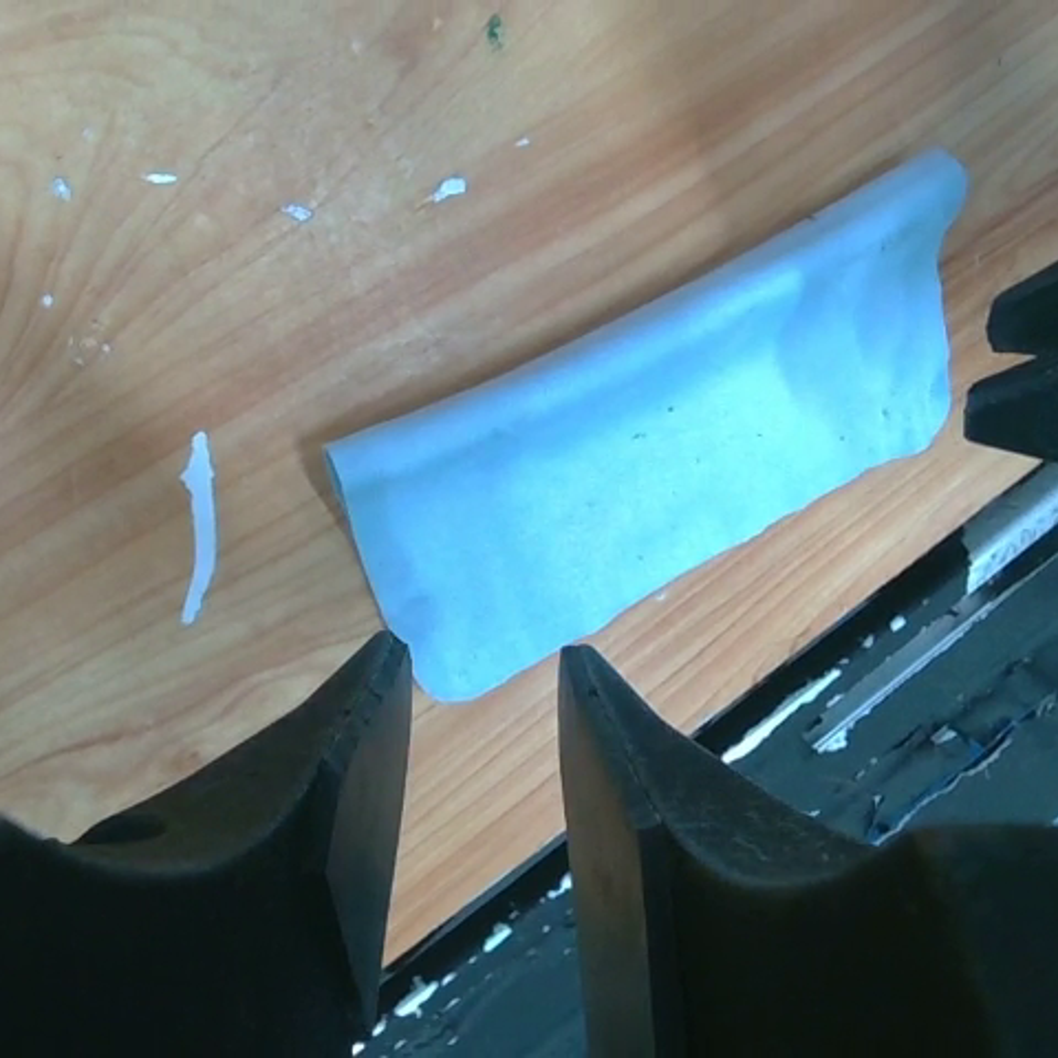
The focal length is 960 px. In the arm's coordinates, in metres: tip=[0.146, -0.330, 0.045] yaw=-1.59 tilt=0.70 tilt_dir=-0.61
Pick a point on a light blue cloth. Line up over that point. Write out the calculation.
Light blue cloth: at (554, 490)
Where the gripper would land: (402, 583)
Error right in the picture ~ 0.032 m
Error up in the picture ~ 0.016 m
Picture right, in the arm's axes = (cos(yaw), sin(yaw)) = (cos(-1.59), sin(-1.59)) = (-0.019, -1.000)
Picture up, in the arm's axes = (-sin(yaw), cos(yaw)) = (1.000, -0.019)
Move = error right * picture right + error up * picture up = 0.032 * (-0.019, -1.000) + 0.016 * (1.000, -0.019) = (0.015, -0.032) m
Goal = tip + move = (0.146, -0.330) + (0.015, -0.032) = (0.161, -0.362) m
Length of the move = sqrt(0.015**2 + (-0.032)**2) = 0.035 m
Lined up already (within 0.02 m)? 0.035 >= 0.02, so no
